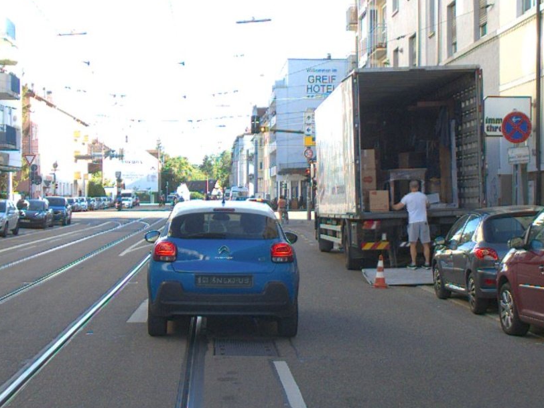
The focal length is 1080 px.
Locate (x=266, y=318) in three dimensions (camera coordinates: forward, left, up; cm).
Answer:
(1205, 6, -121)

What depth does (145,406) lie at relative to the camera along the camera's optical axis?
792 cm

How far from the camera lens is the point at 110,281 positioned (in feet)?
64.4

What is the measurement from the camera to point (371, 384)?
886cm

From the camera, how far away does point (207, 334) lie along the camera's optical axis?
12002 mm

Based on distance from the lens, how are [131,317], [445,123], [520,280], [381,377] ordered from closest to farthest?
[381,377]
[520,280]
[131,317]
[445,123]

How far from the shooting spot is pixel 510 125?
2054 cm

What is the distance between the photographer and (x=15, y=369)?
967 cm

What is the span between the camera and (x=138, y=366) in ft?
32.4

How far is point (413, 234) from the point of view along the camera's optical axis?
70.9ft

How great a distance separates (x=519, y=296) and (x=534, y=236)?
700 millimetres

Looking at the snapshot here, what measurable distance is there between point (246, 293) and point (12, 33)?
5098 cm

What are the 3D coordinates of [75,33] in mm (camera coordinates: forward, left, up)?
(51363, 9400, 7752)

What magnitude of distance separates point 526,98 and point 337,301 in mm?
10838

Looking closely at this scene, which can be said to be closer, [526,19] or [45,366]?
[45,366]

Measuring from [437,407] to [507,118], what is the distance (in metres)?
13.3

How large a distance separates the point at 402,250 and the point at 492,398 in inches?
640

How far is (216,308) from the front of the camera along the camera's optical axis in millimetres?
11348

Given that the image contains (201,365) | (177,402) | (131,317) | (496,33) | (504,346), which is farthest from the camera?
(496,33)

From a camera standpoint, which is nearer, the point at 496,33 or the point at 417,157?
the point at 417,157

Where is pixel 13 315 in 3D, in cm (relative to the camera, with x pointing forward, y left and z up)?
(1405, 338, -139)

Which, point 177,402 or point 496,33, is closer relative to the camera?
point 177,402

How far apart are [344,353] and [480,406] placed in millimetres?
2719
